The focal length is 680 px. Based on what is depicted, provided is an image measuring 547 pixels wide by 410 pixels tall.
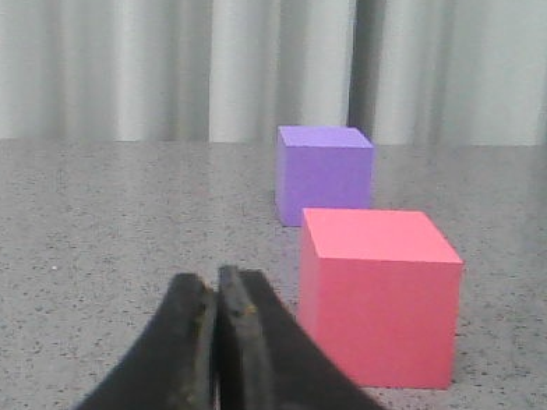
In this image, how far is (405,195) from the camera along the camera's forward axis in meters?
0.566

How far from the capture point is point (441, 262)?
11.39 inches

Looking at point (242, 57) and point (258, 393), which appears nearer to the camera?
point (258, 393)

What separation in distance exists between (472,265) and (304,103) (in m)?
0.328

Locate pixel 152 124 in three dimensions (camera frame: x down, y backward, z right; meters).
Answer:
(-0.084, -0.708, -0.127)

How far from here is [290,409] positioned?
7.5 centimetres

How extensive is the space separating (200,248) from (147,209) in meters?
0.084

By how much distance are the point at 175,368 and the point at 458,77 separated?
71.2 centimetres

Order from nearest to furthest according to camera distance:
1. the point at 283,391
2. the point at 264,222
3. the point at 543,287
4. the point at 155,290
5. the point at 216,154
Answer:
the point at 283,391 < the point at 155,290 < the point at 543,287 < the point at 264,222 < the point at 216,154

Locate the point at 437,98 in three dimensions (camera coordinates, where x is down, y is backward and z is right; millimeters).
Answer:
(-116, -755, 177)

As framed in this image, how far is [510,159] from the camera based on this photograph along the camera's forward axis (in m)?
0.691

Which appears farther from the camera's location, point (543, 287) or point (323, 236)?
point (543, 287)

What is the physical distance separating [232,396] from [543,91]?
0.706m

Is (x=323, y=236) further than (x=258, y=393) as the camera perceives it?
Yes

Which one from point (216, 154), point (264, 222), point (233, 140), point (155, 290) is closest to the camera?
point (155, 290)

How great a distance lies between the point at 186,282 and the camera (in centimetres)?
11.5

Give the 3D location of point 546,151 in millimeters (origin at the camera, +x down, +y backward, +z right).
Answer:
(-56, -726, 276)

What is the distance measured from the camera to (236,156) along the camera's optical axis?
656 millimetres

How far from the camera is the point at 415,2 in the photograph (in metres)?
0.694

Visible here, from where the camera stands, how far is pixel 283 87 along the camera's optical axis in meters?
0.721

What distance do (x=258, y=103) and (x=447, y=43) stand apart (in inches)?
8.28

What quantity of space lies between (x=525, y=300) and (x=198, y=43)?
1.404ft

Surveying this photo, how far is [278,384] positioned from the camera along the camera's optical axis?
0.081m
